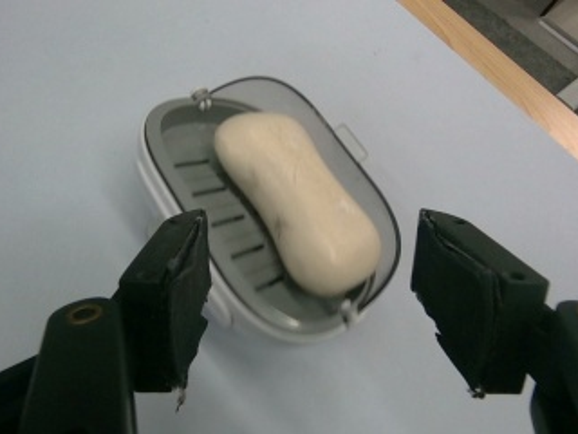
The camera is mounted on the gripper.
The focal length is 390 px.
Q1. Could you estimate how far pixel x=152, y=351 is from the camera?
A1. The depth is 7.0 centimetres.

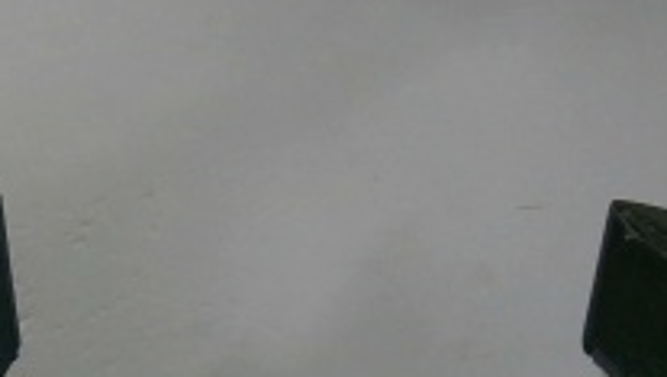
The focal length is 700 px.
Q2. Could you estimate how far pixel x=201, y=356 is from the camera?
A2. The depth is 14.6 centimetres.

